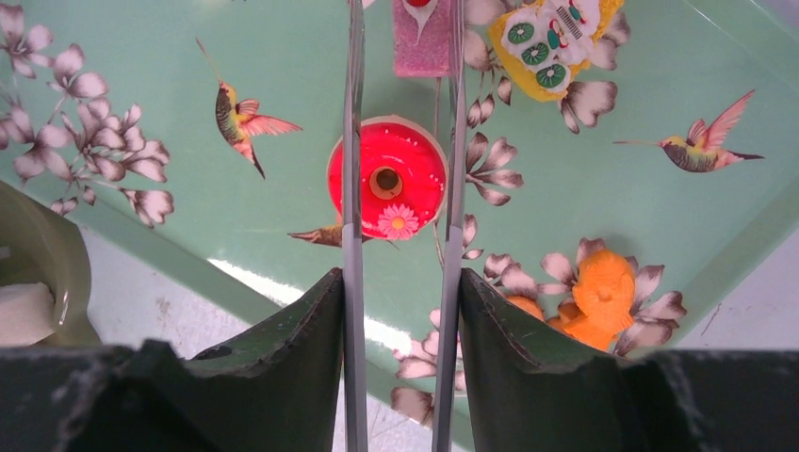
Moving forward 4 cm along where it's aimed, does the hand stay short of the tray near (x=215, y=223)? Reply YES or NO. YES
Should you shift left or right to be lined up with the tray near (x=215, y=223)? left
